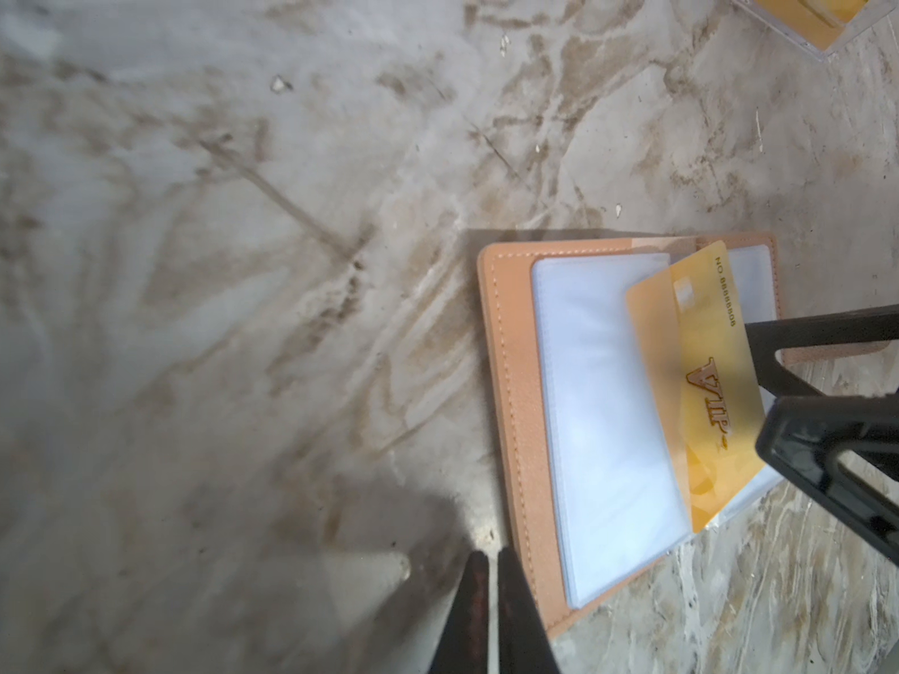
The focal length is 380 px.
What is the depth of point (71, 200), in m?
0.065
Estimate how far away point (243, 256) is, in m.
0.078
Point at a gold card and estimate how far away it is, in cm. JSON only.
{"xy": [682, 305], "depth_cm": 13.0}
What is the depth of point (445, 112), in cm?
10.1
